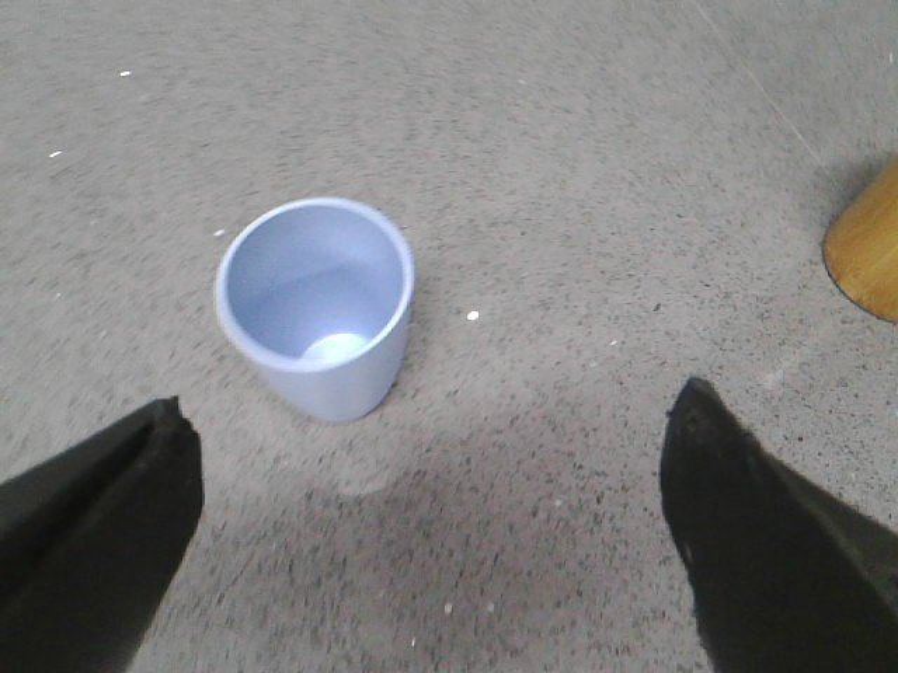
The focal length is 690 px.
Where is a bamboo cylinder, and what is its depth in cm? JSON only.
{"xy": [862, 239], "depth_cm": 38.2}
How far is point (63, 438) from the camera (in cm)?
35.2
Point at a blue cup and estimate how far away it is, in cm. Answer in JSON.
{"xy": [316, 279], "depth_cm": 33.9}
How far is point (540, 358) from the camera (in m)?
0.381
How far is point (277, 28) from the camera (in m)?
0.501
